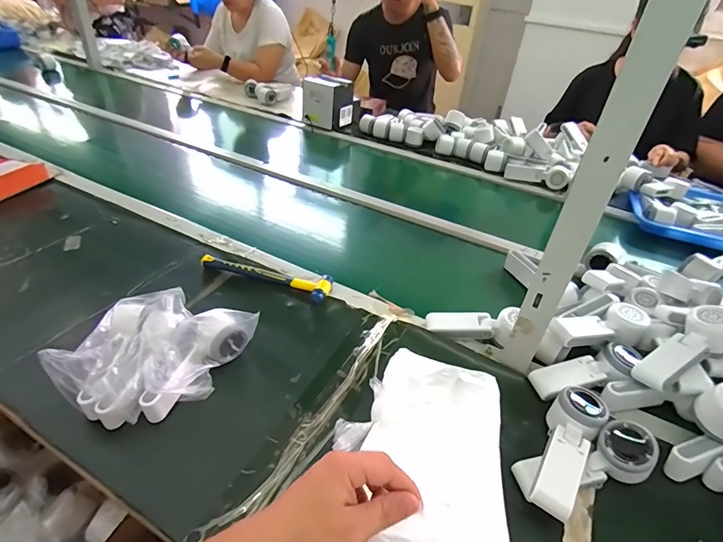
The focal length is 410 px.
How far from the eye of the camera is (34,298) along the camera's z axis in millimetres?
686

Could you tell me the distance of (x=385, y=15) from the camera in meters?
1.651

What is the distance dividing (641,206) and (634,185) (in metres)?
0.068

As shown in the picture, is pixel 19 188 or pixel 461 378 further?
pixel 19 188

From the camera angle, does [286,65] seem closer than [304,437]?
No

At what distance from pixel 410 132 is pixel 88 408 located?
3.761 ft

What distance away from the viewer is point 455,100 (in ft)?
7.780

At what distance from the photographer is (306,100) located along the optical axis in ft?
4.443

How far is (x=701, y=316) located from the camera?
578mm

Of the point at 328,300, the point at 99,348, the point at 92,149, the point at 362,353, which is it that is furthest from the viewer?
the point at 92,149

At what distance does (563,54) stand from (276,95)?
1.544 m

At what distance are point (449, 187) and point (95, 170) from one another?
1.441m

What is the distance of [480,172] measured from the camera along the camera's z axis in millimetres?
1217

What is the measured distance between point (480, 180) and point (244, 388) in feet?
3.168

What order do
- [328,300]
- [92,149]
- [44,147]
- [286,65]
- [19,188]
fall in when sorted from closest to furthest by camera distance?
1. [328,300]
2. [19,188]
3. [44,147]
4. [92,149]
5. [286,65]

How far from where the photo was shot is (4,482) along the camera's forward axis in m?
0.609

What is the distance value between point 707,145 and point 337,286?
144.8cm

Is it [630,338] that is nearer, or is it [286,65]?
[630,338]

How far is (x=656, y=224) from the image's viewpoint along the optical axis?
3.220ft

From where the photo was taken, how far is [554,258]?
19.28 inches

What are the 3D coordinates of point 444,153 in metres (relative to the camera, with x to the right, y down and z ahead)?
(0.261, -0.372, 1.293)

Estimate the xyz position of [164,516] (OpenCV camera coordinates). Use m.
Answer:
(-0.235, 0.292, 0.488)

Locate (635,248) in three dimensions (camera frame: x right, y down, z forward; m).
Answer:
(0.696, -0.058, 1.042)
